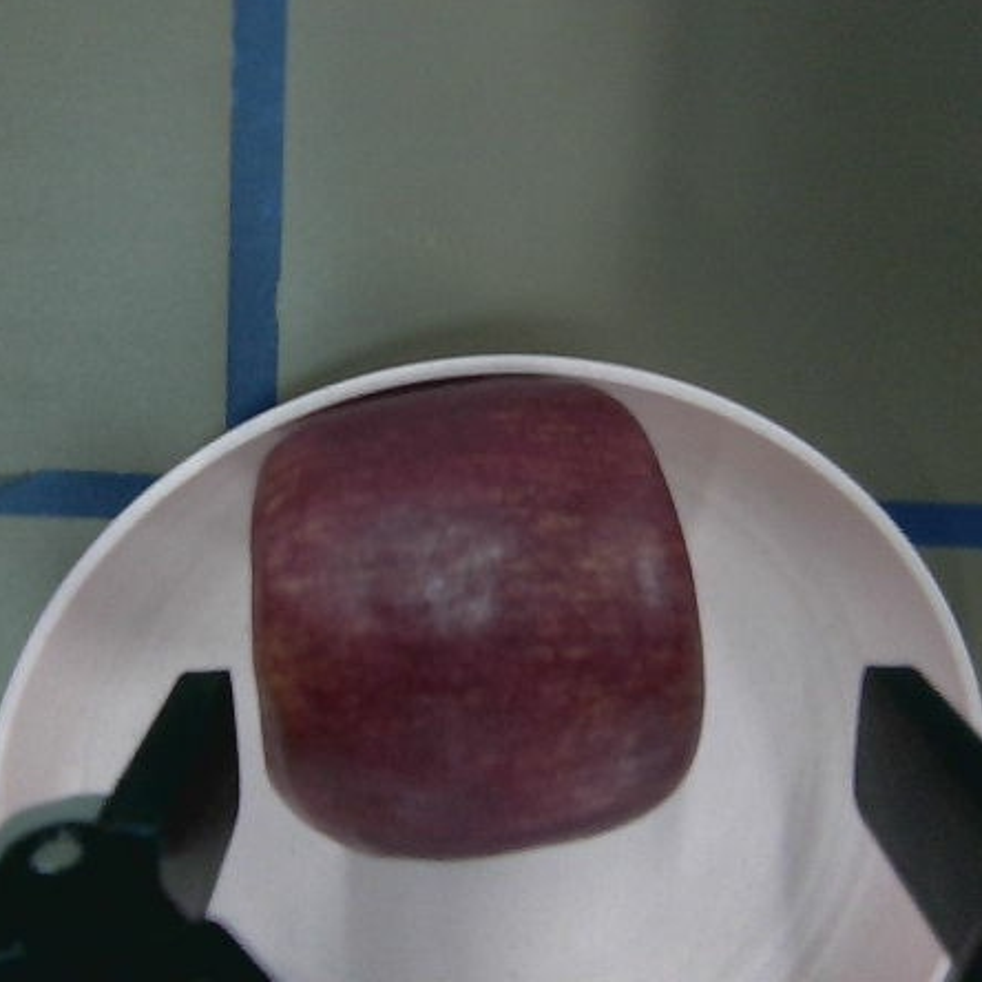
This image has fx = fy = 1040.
Prompt: Which is farther away in this picture, the plate or the apple?
Response: the plate

Prompt: Does the apple measure less than 0.1 m from side to side? (Y/N)
Response: Y

